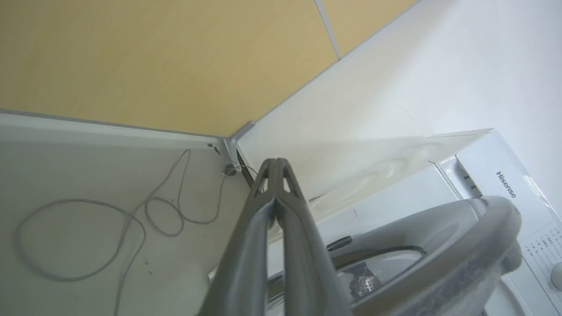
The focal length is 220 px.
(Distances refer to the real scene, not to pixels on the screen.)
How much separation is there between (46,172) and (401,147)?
1213mm

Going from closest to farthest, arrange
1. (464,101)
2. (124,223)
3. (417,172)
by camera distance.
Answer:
(417,172), (124,223), (464,101)

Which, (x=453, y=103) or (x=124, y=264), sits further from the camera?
(x=453, y=103)

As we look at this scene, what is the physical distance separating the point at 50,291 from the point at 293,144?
0.99 m

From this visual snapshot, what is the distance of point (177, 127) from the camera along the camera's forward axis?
2.813 ft

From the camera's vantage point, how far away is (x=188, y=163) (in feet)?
3.16

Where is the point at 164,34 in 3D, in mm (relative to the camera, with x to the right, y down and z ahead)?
(-268, -276, 492)

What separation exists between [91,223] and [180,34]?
1.772 ft

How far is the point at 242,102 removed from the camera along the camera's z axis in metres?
0.90

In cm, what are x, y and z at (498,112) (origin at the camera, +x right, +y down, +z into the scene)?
(85.3, -15.8, 79.7)

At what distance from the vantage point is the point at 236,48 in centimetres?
62.8

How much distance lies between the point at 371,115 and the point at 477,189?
636mm

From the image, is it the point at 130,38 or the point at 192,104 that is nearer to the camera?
the point at 130,38

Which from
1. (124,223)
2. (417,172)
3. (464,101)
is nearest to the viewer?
(417,172)

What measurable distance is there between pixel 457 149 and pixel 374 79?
638 mm

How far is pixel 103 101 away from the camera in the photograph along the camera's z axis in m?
0.58

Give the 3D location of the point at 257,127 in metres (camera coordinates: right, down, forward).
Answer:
(-0.129, -0.142, 1.253)

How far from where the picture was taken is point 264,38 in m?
0.64

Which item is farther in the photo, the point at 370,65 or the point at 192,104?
the point at 370,65

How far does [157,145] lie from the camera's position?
88.1 cm

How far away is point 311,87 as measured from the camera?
3.666ft

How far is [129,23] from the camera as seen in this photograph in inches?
17.06

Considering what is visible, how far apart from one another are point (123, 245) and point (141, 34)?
549 mm
